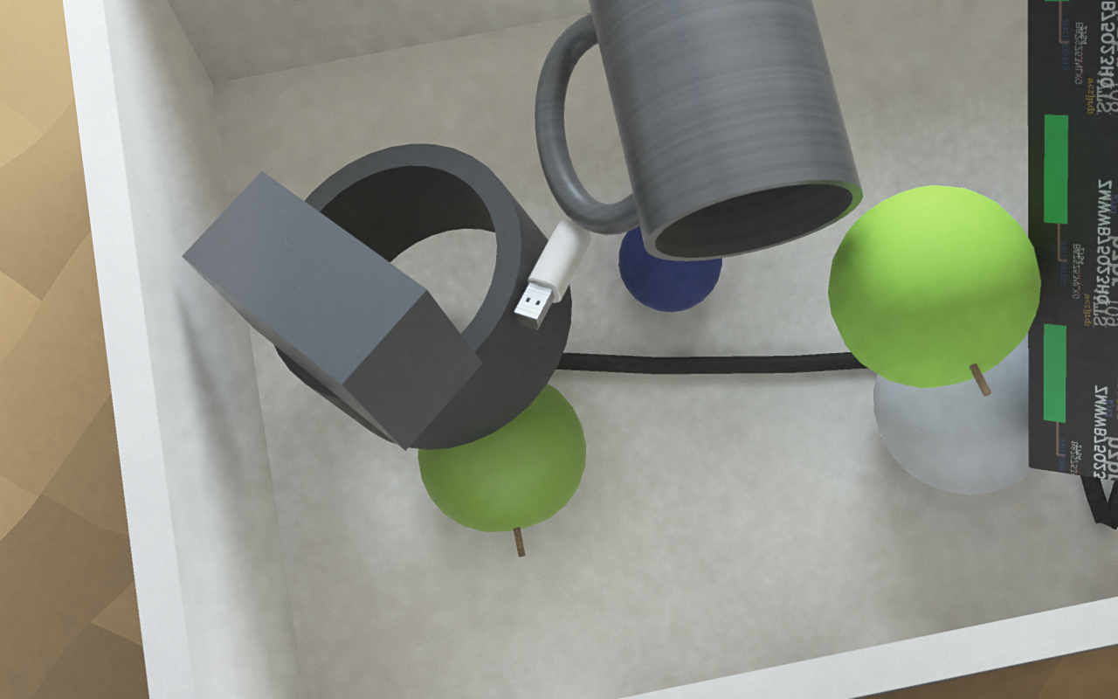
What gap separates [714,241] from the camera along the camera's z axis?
0.478m

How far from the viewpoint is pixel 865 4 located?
625 mm

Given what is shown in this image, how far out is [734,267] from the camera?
1.957ft

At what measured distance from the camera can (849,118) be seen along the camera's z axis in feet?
2.009

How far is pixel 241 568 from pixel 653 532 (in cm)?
16.0

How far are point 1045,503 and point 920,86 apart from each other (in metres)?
0.174

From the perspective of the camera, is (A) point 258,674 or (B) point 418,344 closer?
(B) point 418,344

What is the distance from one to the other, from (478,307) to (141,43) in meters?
0.167

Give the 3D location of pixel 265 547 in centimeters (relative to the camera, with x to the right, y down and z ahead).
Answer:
(-10.3, 6.9, 53.5)

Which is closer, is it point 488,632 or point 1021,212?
point 488,632

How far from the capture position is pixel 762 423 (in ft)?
1.903

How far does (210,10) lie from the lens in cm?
56.5

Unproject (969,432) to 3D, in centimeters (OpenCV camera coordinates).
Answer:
(13.9, 2.8, 51.7)

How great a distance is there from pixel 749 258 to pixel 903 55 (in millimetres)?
108

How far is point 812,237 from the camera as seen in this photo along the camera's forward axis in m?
0.599

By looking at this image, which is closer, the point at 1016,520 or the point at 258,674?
the point at 258,674

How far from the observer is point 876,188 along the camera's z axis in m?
0.604
